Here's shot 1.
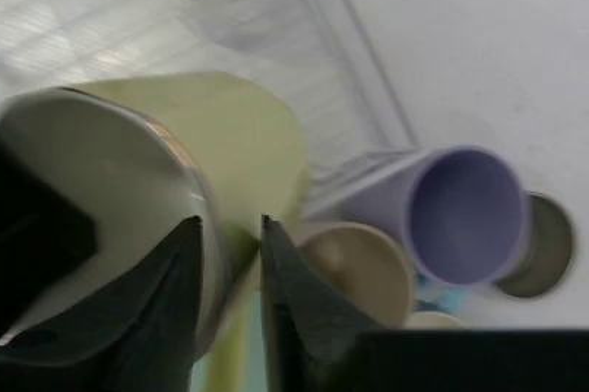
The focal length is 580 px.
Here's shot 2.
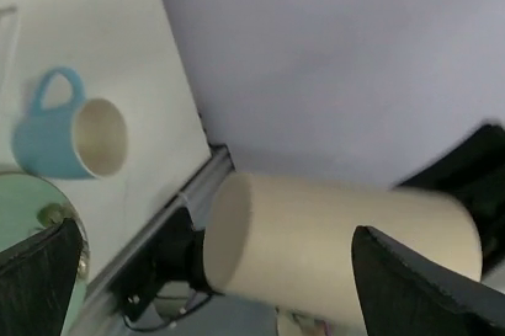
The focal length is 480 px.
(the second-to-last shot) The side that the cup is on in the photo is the right.
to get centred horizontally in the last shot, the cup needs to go right.
